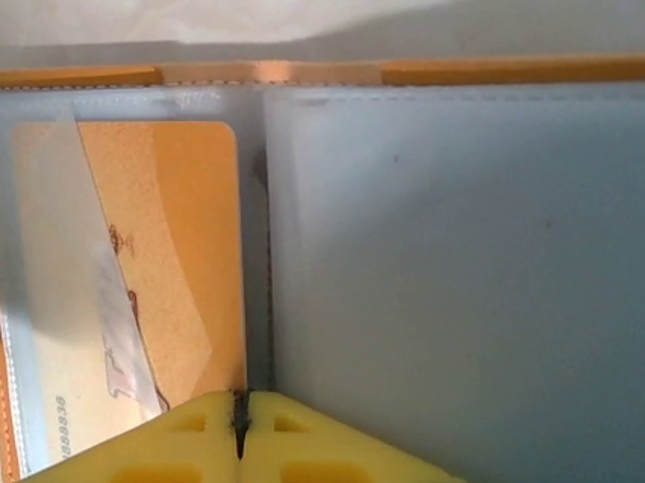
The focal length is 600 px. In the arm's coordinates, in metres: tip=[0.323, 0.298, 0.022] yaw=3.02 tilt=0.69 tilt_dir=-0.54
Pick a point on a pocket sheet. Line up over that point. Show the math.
Pocket sheet: pixel (482, 285)
Going straight down, the gripper lands at: (273, 402)
Offset right in the picture: about 0.033 m
Offset up in the picture: about 0.028 m
Picture right, in the arm's axes = (cos(yaw), sin(yaw)) = (cos(3.02), sin(3.02)) = (-0.993, 0.121)
Picture up, in the arm's axes = (-sin(yaw), cos(yaw)) = (-0.121, -0.993)
Move = offset right * picture right + offset up * picture up = 0.033 * (-0.993, 0.121) + 0.028 * (-0.121, -0.993) = (-0.036, -0.024) m
New position = tip + move = (0.323, 0.298) + (-0.036, -0.024) = (0.287, 0.274) m
Length of the move = sqrt((-0.036)^2 + (-0.024)^2) = 0.043 m
Lined up already (within 0.02 m)? 0.043 >= 0.02, so no
